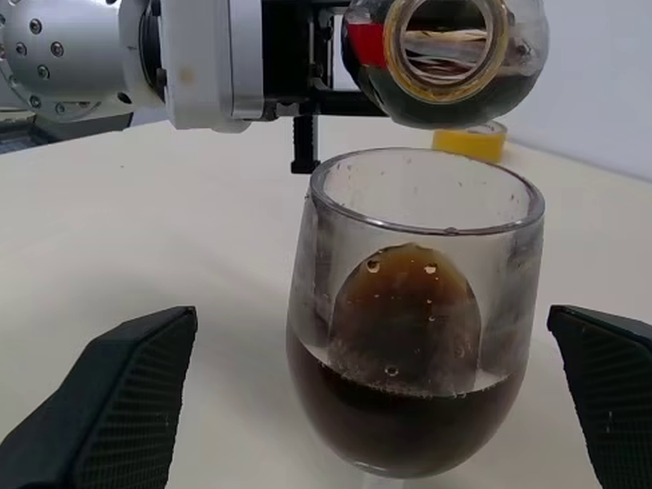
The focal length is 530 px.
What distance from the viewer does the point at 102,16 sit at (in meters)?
0.212

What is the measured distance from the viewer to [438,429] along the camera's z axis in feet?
0.470

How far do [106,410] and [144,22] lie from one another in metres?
0.188

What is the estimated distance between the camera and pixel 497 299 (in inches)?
5.52

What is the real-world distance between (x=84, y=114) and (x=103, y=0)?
0.159 ft

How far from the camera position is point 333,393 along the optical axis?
14.8cm

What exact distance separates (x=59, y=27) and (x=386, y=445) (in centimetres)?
20.1

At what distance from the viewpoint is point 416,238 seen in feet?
0.432

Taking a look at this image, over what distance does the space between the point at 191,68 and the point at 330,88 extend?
2.06 inches

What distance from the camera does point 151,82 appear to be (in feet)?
0.718

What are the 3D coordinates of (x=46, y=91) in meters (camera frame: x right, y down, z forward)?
(-0.118, -0.065, 0.225)

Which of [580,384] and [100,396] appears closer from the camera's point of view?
[100,396]

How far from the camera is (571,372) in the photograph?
0.096 m

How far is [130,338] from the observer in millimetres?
75

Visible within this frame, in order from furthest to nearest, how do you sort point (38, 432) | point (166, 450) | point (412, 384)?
point (412, 384) → point (166, 450) → point (38, 432)

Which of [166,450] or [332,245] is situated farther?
[332,245]

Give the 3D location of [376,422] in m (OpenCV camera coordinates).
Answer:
(0.014, 0.049, 0.144)

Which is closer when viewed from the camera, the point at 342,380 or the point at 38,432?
the point at 38,432

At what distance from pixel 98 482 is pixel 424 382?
9.6 cm

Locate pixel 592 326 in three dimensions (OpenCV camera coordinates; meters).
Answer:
(0.044, 0.014, 0.089)

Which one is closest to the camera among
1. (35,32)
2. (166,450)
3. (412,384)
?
(166,450)

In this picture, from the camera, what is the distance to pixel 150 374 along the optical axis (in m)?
0.077

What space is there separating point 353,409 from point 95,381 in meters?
0.091
